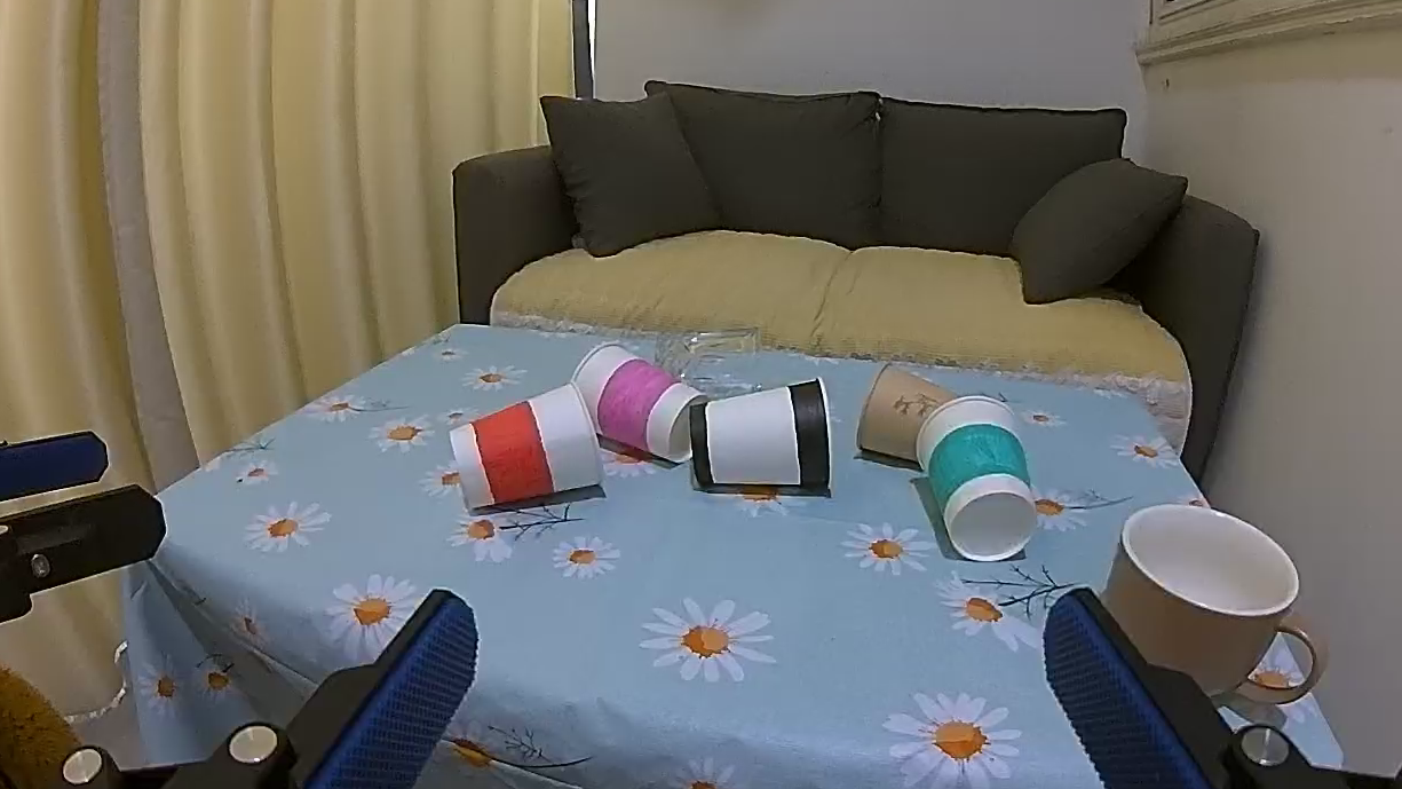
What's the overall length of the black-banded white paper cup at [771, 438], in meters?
Roughly 0.091 meters
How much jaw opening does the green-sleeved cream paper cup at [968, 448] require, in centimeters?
Roughly 5.9 centimeters
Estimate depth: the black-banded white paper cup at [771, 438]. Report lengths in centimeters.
Roughly 45.5 centimeters
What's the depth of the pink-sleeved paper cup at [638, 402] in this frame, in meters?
Roughly 0.496 meters
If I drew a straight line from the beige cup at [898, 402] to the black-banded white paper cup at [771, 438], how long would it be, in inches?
Roughly 4.1 inches
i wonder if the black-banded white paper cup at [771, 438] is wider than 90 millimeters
Nope
